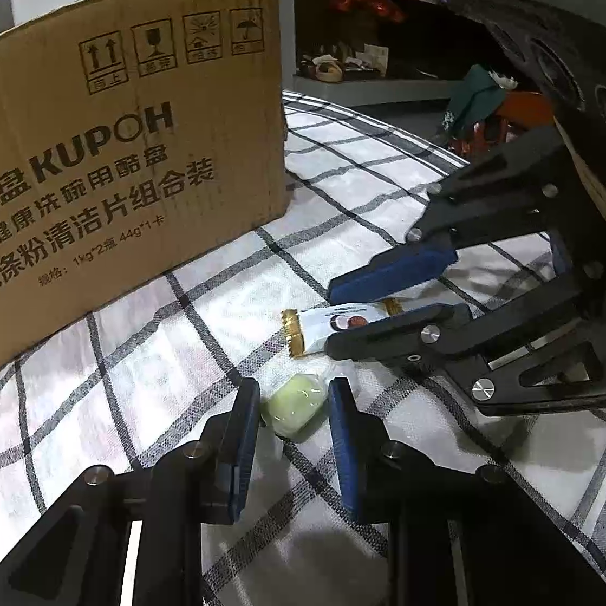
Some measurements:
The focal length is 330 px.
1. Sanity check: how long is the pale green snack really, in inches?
1.0
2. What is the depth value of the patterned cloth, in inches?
6.1
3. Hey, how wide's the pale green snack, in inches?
0.6
